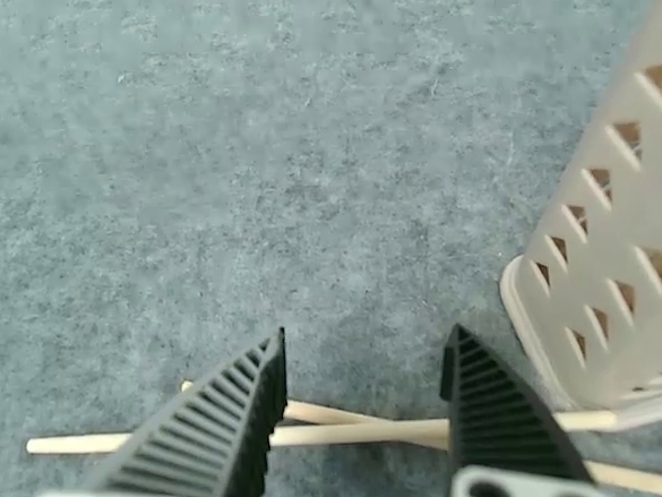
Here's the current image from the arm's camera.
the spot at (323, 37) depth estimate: 24 centimetres
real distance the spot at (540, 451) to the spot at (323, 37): 21 centimetres
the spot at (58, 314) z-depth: 18 centimetres
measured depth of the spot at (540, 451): 8 centimetres
